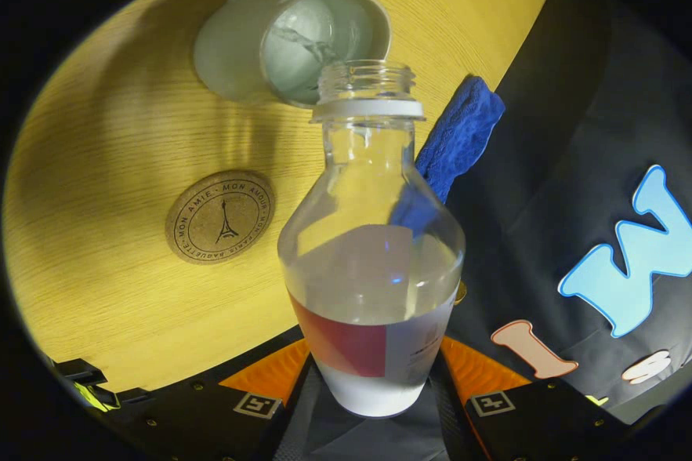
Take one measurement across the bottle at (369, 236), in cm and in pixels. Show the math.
Actual size: about 5.8 cm
Opposite edges: (290, 217), (462, 260)
Size in pixels = sqrt((462 - 290)^2 + (260 - 217)^2) = 177 px
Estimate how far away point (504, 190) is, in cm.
43.3
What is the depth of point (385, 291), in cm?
6.6
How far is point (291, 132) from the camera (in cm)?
19.0
